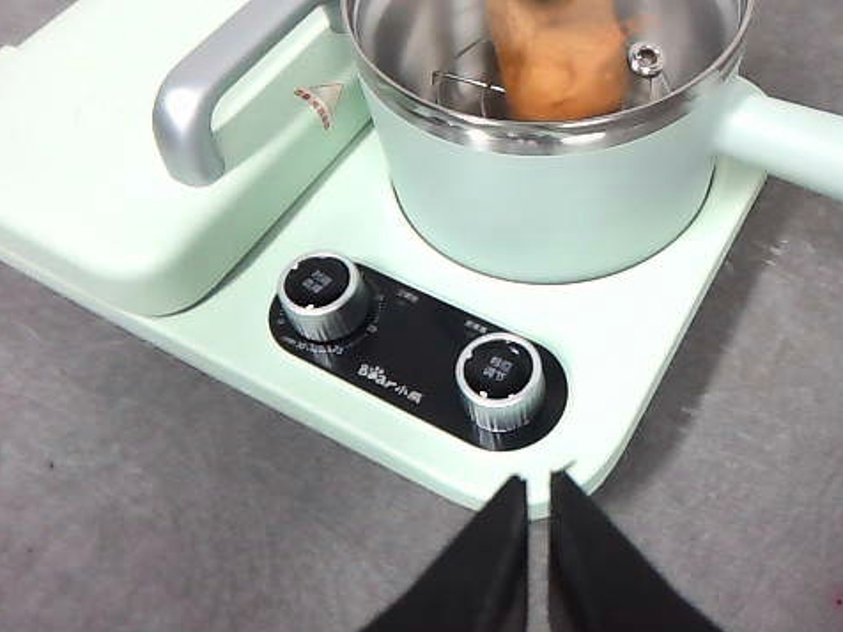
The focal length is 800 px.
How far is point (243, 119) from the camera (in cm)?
33.9
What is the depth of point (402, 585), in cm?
33.2
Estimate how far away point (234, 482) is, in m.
0.36
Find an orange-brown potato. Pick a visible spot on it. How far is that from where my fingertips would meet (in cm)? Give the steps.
Where the fingertips would meet: pixel (541, 500), depth ≈ 12.3 cm
Orange-brown potato: pixel (558, 41), depth ≈ 30.9 cm
Ahead = object depth - fingertip depth = 30.9 - 12.3 = 18.6 cm
Right of the fingertips ≈ 0.8 cm
Down from the fingertips ≈ -13.3 cm
Straight-line distance = √(ahead² + right² + down²) = √(18.6² + 0.8² + (-13.3)²) = 22.9 cm
